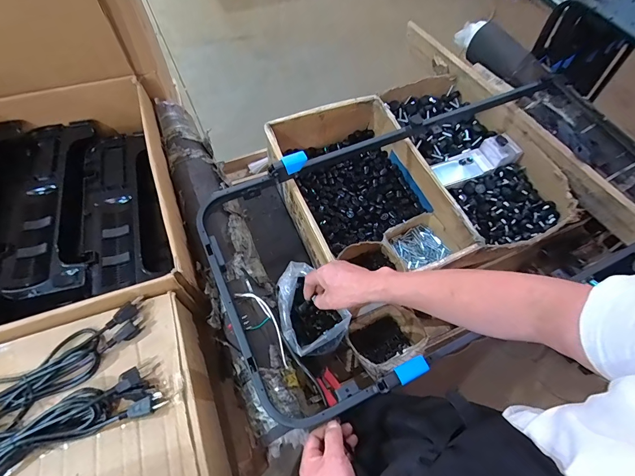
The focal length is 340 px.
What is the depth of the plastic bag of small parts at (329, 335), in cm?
72.4
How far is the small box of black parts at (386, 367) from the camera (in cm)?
80.9
